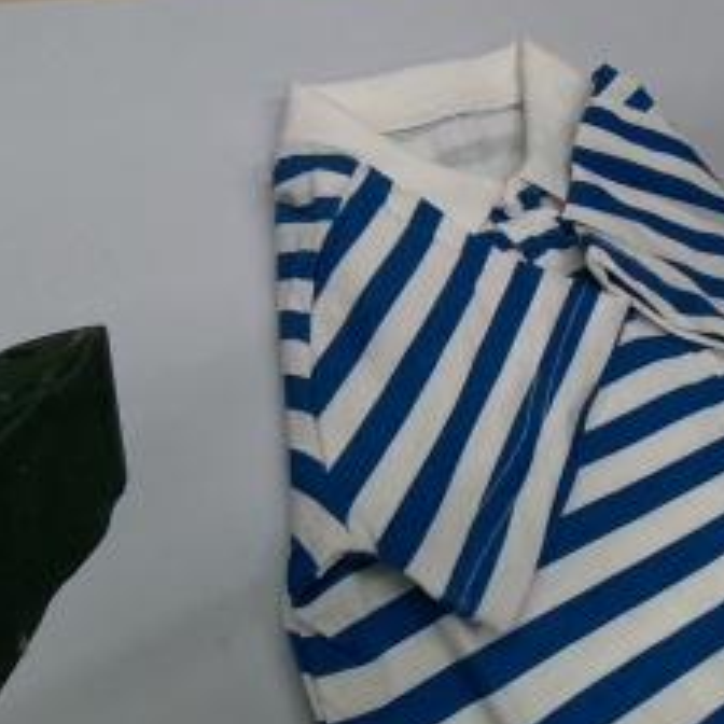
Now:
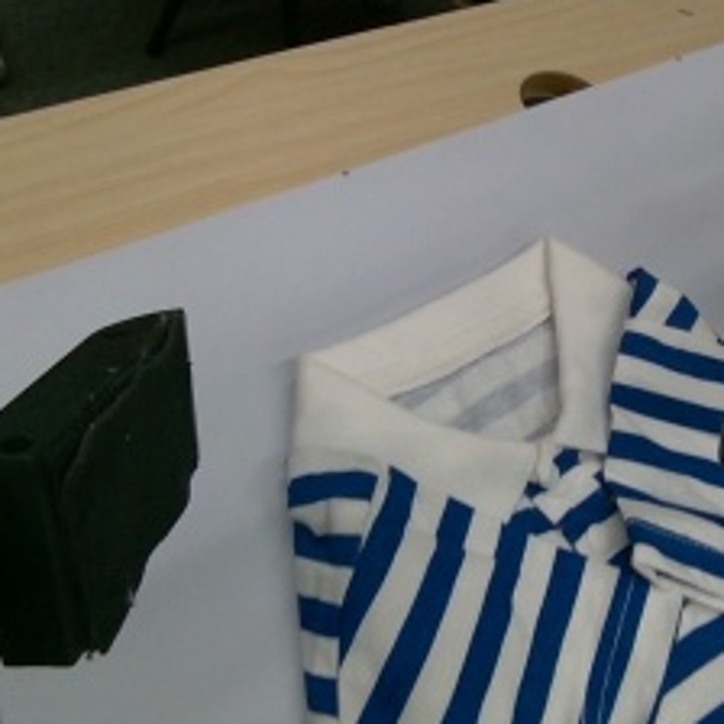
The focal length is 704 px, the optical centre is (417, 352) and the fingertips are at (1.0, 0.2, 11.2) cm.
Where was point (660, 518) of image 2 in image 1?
[614, 242]
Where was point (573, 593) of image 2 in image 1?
[531, 293]
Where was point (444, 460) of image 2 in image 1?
[418, 177]
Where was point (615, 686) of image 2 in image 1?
[566, 361]
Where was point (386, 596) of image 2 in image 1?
[360, 248]
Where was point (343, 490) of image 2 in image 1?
[326, 165]
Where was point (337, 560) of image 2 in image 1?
[317, 217]
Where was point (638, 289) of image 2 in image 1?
[600, 81]
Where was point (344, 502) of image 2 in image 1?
[326, 173]
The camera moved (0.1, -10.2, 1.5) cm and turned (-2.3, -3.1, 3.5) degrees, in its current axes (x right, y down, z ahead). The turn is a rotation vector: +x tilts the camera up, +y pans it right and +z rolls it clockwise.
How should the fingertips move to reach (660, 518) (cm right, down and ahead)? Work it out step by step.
Same point in image 1: (614, 242)
Lens distortion: small
Without the rotation = (614, 242) rotated by (2.3, 3.1, -3.5) degrees = (649, 197)
Parallax in y = 197 - 518 = -321 px
Pixels from centre = 197 - 352 = -155 px
Depth = (focal length · move down - pixels from centre · move ahead) / parallax = (704 · (-10.2) - (-155) · 1.5) / (-321) = (-7180.8 - (-232.5)) / (-321) = -6948.3 / (-321) = 21.6 cm
Right of the camera = (x - centre x) · depth / focal length = (660 - 417) · 21.6 / 704 = 7.5 cm
Down from the camera = (y - centre y) · depth / focal length = (518 - 352) · 21.6 / 704 = 5.1 cm
From the fingertips = (right, down, depth) - fingertips = (7.5, 5.1, 21.6) - (1.0, 0.2, 11.2) = (6.5, 4.9, 10.4) cm
Would closing now pinch that exact spot? no
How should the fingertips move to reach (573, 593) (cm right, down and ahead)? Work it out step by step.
Same point in image 1: (531, 293)
Lens distortion: small
Without the rotation = (531, 293) rotated by (2.3, 3.1, -3.5) degrees = (566, 256)
Parallax in y = 256 - 593 = -337 px
Pixels from centre = 256 - 352 = -96 px
Depth = (focal length · move down - pixels from centre · move ahead) / parallax = (704 · (-10.2) - (-96) · 1.5) / (-337) = (-7180.8 - (-144)) / (-337) = -7036.8 / (-337) = 20.9 cm
Right of the camera = (x - centre x) · depth / focal length = (573 - 417) · 20.9 / 704 = 4.6 cm
Down from the camera = (y - centre y) · depth / focal length = (593 - 352) · 20.9 / 704 = 7.2 cm
From the fingertips = (right, down, depth) - fingertips = (4.6, 7.2, 20.9) - (1.0, 0.2, 11.2) = (3.6, 7.0, 9.7) cm
Would closing now pinch that exact spot? no
